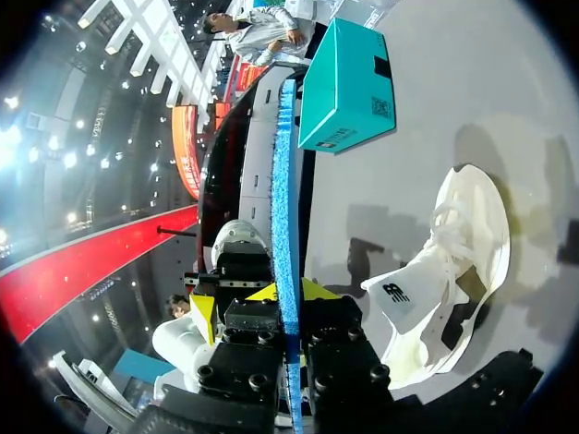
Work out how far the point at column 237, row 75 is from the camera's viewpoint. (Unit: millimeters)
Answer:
Its depth is about 4494 millimeters.
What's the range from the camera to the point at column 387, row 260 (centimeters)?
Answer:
Looks like 36.1 centimeters.
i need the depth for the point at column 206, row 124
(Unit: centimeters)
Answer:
Estimated at 448.2 centimeters.
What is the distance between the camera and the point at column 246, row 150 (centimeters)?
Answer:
Looks like 251.5 centimeters.
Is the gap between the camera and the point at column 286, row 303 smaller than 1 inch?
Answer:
no
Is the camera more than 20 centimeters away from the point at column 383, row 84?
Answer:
yes
